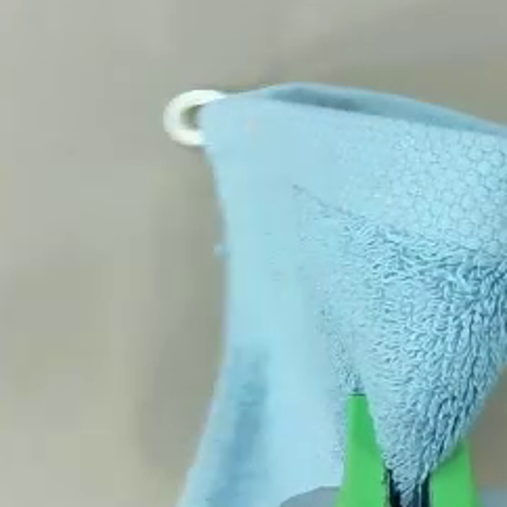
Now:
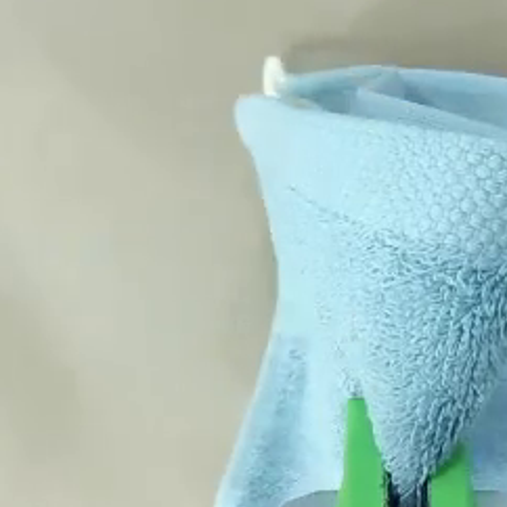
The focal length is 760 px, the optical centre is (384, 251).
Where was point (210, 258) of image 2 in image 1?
out of view
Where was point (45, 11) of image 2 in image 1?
out of view
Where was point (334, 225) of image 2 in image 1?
moved
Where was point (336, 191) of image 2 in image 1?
moved
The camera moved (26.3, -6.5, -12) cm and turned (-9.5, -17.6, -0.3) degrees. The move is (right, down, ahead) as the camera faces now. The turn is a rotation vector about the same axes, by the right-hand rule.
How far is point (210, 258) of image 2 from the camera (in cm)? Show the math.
Match in image 1: out of view, so can't triangulate
Estimated depth ≈ 33.1 cm
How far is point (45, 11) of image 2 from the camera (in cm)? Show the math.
Match in image 1: out of view, so can't triangulate
Estimated depth ≈ 34.2 cm
